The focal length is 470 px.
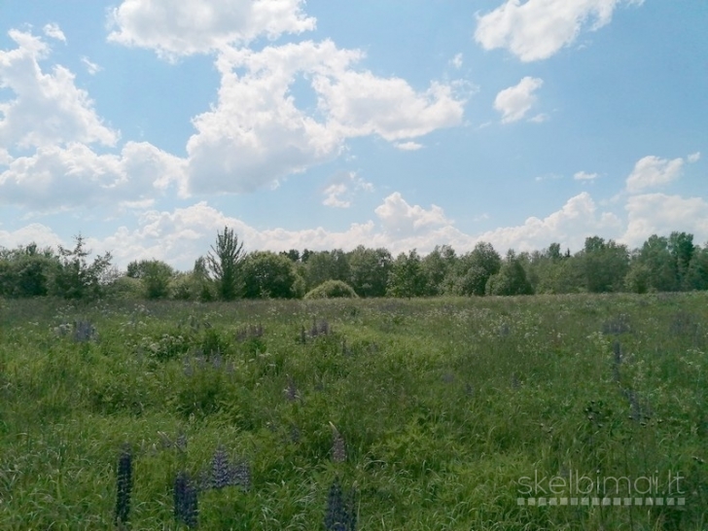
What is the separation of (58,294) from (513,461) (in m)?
16.2

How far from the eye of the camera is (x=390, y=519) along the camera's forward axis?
3.59 metres

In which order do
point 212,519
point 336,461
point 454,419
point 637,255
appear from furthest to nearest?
point 637,255 > point 454,419 > point 336,461 > point 212,519

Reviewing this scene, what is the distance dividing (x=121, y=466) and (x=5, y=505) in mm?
1013

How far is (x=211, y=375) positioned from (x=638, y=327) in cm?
883

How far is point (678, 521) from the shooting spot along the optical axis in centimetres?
353

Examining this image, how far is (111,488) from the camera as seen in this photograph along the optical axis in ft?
12.2

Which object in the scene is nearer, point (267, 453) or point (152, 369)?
point (267, 453)

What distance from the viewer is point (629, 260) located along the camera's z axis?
7062cm

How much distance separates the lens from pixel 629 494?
3.70m

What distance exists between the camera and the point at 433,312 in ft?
48.0

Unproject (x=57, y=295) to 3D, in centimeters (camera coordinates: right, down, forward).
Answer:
(-998, 100, 1573)

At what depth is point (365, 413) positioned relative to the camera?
16.6 ft

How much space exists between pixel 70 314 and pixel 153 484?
27.9 feet

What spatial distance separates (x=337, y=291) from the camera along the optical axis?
35719 millimetres

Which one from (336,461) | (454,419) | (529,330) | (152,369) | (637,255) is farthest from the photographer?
(637,255)

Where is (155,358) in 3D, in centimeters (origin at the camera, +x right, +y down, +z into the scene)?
(-321, 150, 753)

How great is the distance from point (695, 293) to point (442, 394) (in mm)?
23842

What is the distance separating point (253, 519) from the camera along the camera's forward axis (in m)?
3.40

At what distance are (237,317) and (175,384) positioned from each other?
618 centimetres

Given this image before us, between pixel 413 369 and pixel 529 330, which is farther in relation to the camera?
pixel 529 330

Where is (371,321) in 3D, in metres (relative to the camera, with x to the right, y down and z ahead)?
(0.46, 1.50, 12.52)
